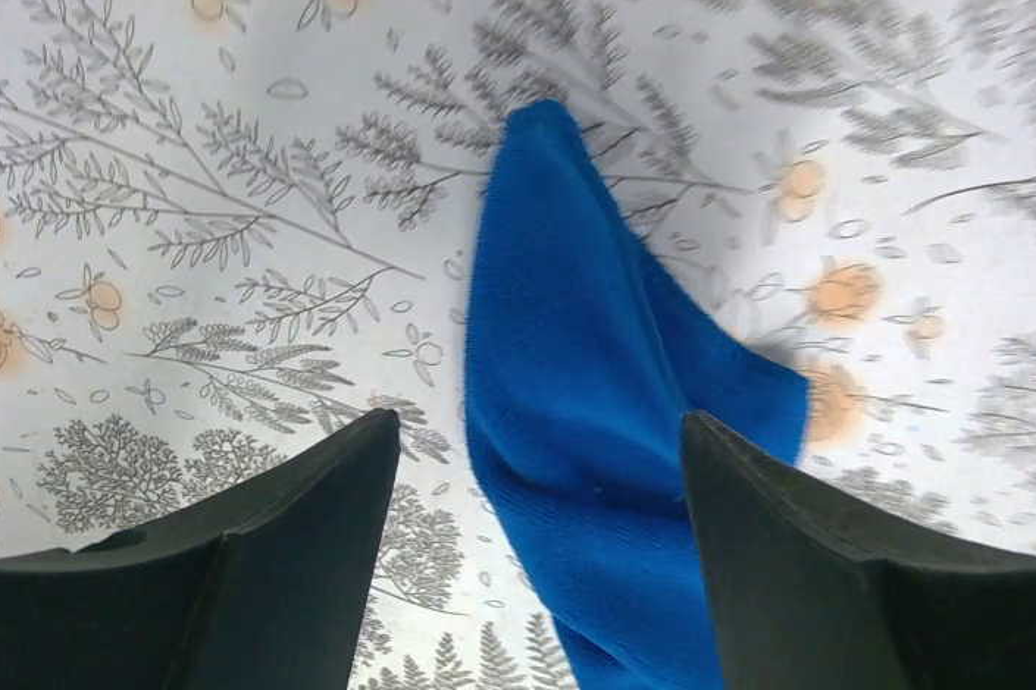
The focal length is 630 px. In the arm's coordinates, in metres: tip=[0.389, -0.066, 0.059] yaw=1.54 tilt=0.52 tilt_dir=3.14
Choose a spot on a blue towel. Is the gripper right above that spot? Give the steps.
Blue towel: pixel (600, 356)
Going straight down, the gripper lands at: (544, 350)
Offset right in the picture ≈ 0.017 m
Offset up in the picture ≈ 0.000 m
Picture right, in the arm's axes = (cos(yaw), sin(yaw)) = (cos(1.54), sin(1.54)) = (0.031, 1.000)
Picture up, in the arm's axes = (-sin(yaw), cos(yaw)) = (-1.000, 0.031)
Move = offset right × picture right + offset up × picture up = 0.017 × (0.031, 1.000) + 0.000 × (-1.000, 0.031) = (0.001, 0.017) m
Target = tip + move = (0.389, -0.066) + (0.001, 0.017) = (0.390, -0.049) m
Length of the move = √(0.001² + 0.017²) = 0.017 m
Lined up (within 0.02 m)? 0.017 < 0.02, so yes
